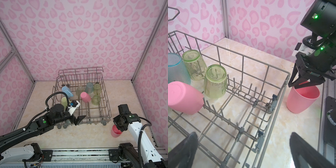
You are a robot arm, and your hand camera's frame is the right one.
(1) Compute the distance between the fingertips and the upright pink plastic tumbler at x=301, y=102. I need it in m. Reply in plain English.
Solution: Estimated at 0.276 meters.
